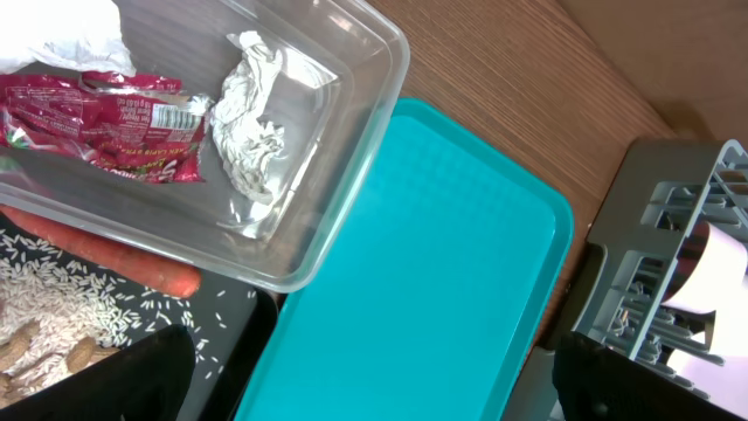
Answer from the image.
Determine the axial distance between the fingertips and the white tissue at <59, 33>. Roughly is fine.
Roughly 19 cm.
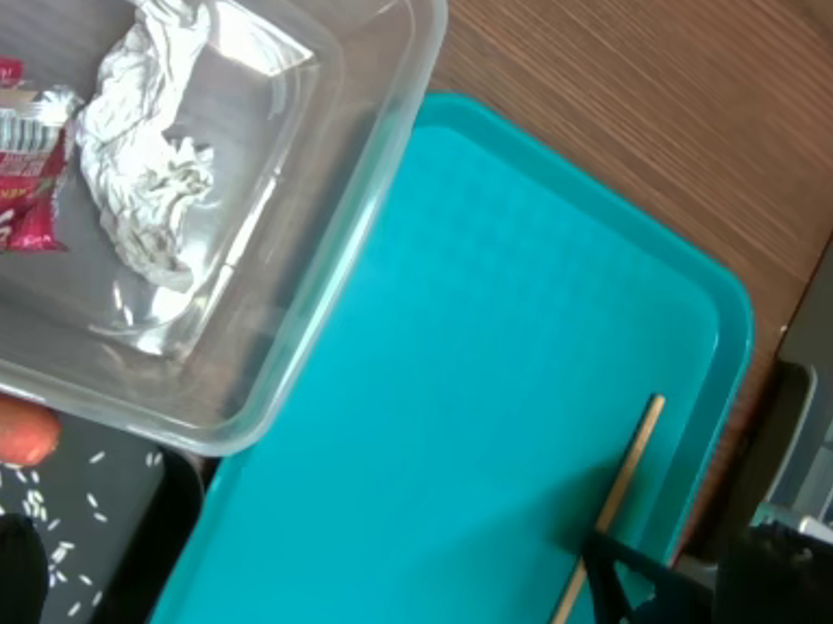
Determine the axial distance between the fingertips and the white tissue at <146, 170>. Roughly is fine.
Roughly 21 cm.
